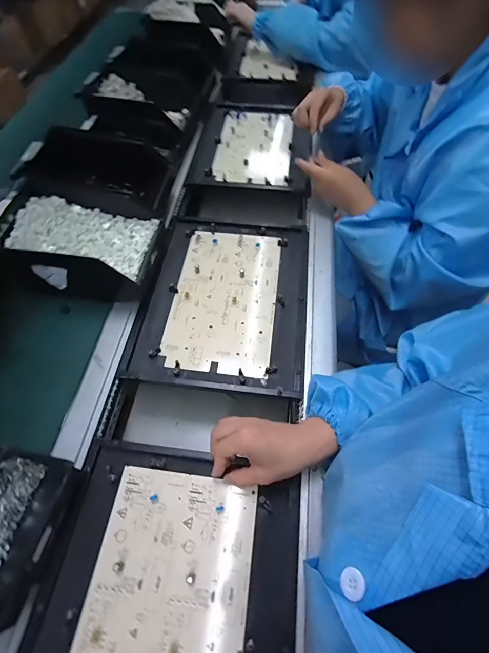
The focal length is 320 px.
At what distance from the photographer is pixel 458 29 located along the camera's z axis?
16.65 inches

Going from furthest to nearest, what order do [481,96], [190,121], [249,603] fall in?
[190,121], [481,96], [249,603]

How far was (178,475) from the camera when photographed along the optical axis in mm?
408

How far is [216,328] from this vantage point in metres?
0.520

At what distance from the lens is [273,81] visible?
0.953 metres

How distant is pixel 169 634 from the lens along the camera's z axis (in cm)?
33.0

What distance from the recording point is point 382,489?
255 millimetres

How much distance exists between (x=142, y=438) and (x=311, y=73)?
1049 mm

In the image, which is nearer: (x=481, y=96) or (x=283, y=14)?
(x=481, y=96)

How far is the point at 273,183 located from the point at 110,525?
2.178 ft

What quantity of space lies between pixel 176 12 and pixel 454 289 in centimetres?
98.5

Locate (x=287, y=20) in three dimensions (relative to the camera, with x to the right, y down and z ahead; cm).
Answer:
(11.5, -82.2, 86.2)

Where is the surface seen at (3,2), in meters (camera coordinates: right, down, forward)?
(-1.300, -1.746, 1.732)

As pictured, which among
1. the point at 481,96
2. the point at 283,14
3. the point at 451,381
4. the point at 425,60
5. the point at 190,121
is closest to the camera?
the point at 451,381

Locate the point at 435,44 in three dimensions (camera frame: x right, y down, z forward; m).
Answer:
(0.270, -0.397, 0.452)

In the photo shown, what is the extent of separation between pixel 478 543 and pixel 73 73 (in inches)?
46.57

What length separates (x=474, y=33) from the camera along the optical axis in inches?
16.52

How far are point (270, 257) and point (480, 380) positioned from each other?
15.97 inches

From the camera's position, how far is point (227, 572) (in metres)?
0.357

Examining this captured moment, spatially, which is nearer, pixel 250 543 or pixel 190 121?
pixel 250 543

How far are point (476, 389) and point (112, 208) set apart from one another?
553 millimetres

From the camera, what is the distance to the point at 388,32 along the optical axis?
466 millimetres

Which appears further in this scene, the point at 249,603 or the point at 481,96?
the point at 481,96
